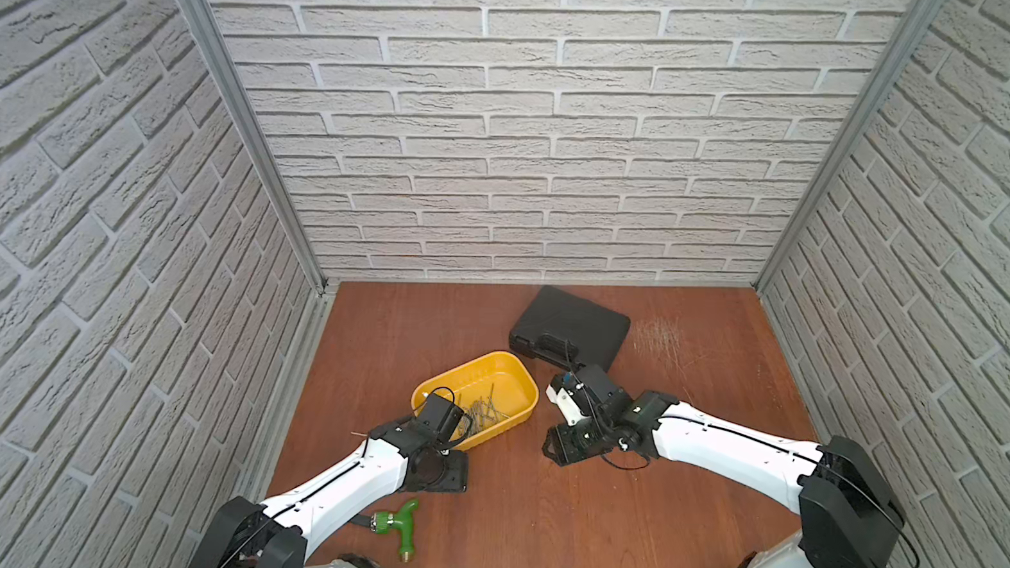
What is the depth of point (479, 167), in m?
1.010
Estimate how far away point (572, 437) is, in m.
0.755
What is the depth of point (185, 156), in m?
0.762
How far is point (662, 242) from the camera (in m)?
1.178
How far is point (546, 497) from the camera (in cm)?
88.1
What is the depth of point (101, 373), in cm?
60.9
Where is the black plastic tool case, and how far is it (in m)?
(564, 328), 1.076 m
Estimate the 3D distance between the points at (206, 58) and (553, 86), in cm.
61.4
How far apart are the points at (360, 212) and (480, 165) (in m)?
0.317
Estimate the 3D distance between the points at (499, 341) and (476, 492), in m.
0.362
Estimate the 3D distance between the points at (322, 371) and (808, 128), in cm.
115.8
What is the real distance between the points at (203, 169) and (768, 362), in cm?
121.5
